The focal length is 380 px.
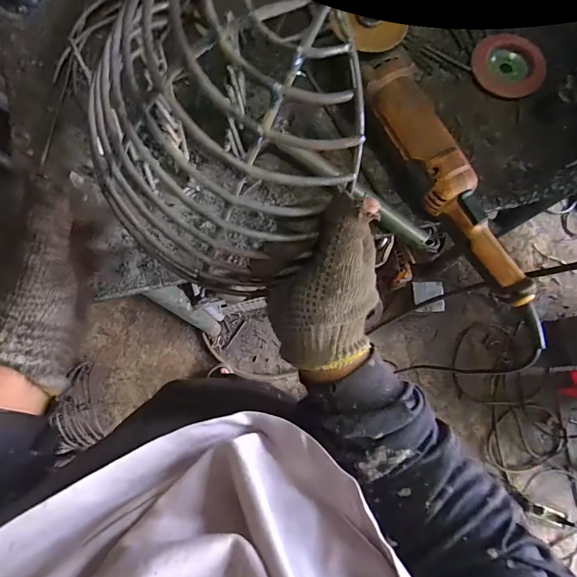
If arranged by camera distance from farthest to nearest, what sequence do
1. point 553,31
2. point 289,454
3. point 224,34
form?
1. point 553,31
2. point 289,454
3. point 224,34

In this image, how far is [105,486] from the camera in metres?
0.218

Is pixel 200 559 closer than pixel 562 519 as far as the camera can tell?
Yes

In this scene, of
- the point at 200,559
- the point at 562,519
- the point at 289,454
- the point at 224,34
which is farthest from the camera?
the point at 562,519

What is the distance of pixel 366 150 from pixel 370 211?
0.277 metres

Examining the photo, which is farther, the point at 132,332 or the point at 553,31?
the point at 132,332

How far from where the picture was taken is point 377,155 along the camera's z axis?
1.551 ft

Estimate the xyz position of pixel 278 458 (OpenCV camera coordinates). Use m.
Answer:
(-0.007, 0.122, 0.272)

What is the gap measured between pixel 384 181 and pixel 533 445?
1209 mm

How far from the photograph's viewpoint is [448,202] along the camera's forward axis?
15.99 inches

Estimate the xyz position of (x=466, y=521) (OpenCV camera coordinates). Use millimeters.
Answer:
(122, 159, 258)

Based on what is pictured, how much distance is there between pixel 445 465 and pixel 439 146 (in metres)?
0.311

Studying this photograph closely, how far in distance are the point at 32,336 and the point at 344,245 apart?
21.2cm

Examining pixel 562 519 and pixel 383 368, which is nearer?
pixel 383 368

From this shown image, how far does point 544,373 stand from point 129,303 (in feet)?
4.633

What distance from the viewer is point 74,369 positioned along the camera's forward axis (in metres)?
1.205

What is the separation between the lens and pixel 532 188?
0.448 metres

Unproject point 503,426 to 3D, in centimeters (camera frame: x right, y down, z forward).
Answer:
(71.2, 45.5, 124.8)

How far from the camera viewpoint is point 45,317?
0.818ft

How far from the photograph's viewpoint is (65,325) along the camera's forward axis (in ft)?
0.875

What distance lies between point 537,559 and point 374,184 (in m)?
0.379

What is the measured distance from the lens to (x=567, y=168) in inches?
17.03

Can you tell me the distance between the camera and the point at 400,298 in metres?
1.271
